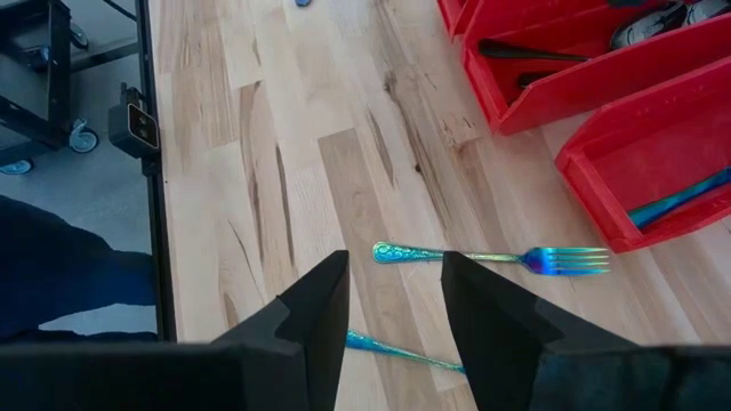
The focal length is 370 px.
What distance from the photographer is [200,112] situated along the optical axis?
445 millimetres

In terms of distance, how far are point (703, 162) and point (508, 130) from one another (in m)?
0.177

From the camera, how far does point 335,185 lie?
0.392 m

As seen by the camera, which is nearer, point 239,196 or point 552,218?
point 552,218

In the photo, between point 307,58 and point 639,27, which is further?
point 307,58

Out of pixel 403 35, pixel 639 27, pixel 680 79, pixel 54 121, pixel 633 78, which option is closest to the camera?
pixel 680 79

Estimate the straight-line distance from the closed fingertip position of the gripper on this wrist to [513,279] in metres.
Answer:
0.267

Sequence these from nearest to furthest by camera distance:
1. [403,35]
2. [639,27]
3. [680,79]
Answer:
[680,79]
[639,27]
[403,35]

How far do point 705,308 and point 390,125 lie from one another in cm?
32.7

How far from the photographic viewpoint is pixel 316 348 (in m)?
0.064

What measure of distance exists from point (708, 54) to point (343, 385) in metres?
0.427

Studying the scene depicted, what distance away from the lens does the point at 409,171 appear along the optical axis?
38.6 cm

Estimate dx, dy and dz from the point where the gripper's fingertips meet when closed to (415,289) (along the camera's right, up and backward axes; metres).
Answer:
(0.038, -0.061, -0.238)

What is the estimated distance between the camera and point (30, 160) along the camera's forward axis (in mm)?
1666

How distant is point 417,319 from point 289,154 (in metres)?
0.219

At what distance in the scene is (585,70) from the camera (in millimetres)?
286

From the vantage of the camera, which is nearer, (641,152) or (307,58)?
(641,152)

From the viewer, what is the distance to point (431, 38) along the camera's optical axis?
1.430 feet

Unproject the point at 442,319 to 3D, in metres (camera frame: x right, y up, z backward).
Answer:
(0.072, -0.104, -0.336)

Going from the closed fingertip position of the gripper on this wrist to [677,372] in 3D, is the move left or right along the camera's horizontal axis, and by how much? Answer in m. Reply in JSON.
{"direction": "right", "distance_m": 0.021}

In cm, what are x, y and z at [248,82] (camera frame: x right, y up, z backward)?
(-14.0, 14.8, -45.1)

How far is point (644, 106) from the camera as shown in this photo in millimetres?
284

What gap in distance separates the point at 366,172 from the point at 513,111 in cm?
15.3

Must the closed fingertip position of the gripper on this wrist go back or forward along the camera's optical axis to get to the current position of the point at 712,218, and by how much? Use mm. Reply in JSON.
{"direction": "forward", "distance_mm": 129}

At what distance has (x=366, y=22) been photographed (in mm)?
457

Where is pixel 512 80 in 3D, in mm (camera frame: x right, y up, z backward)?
(159, 133, -395)

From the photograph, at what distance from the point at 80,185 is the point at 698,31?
1.992m
